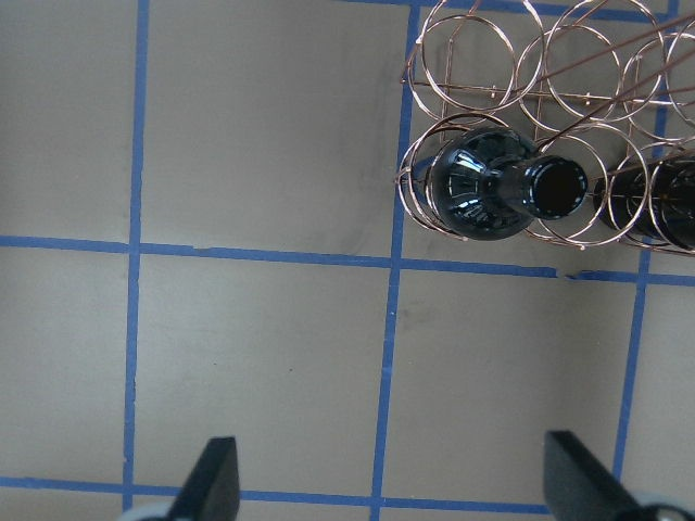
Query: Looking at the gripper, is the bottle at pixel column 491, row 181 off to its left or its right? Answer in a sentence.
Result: To grasp the bottle at pixel column 491, row 181, the jaws have to slide right.
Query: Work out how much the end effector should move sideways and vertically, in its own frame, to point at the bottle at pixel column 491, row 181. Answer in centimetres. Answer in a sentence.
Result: Aligning the claw with the bottle at pixel column 491, row 181 in the gripper's frame takes 6.5 cm right and 9.1 cm up.
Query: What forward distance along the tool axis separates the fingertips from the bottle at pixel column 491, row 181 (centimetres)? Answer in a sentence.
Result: Projected onto the approach axis, the distance from the fingertips to the bottle at pixel column 491, row 181 comes to 12.5 cm.
